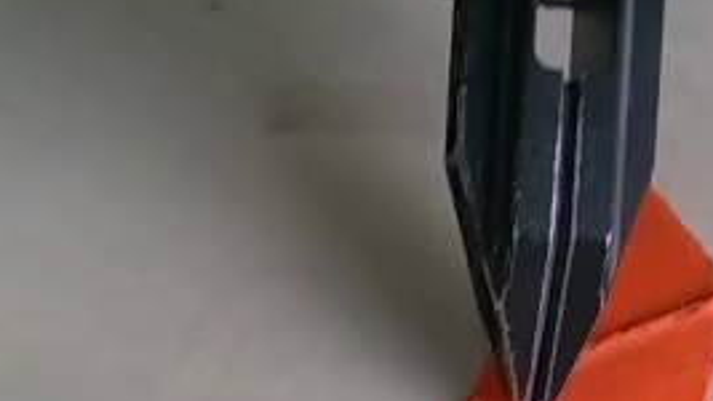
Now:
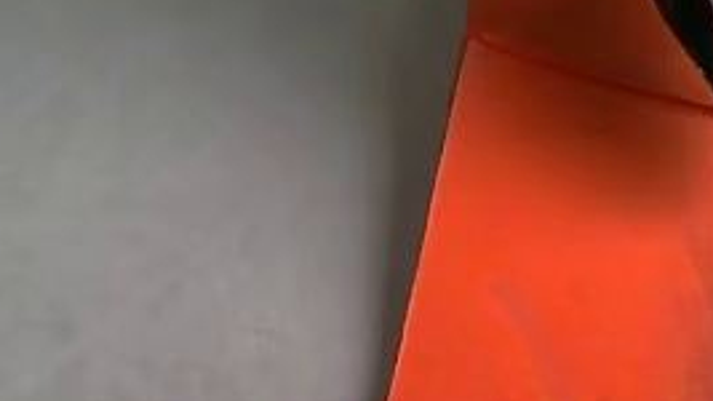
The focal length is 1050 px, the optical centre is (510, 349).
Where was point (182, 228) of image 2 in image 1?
out of view
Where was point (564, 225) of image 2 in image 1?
out of view
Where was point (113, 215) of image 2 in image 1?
out of view
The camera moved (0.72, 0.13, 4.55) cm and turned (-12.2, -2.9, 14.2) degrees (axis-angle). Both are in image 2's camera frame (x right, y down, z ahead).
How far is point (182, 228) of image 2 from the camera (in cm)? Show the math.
Same point in image 1: out of view, so can't triangulate
Estimated depth ~ 11.8 cm
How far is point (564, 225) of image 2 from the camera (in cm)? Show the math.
Same point in image 1: out of view, so can't triangulate
Estimated depth ~ 11.4 cm
